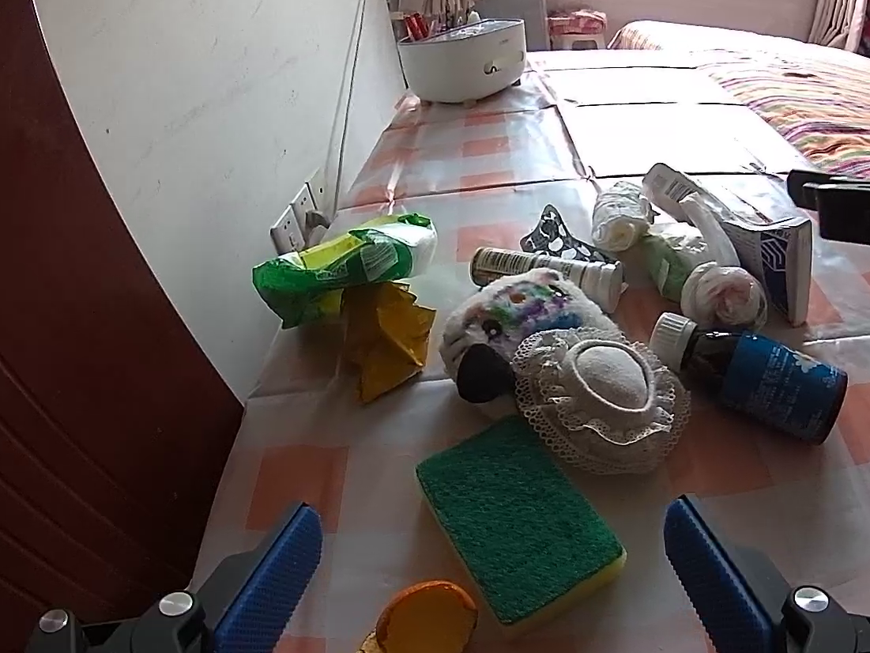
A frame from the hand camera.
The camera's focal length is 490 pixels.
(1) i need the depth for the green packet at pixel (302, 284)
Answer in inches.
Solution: 10.3 in
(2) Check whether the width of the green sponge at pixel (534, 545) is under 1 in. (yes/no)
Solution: no
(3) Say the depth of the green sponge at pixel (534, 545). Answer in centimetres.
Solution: 19.0 cm
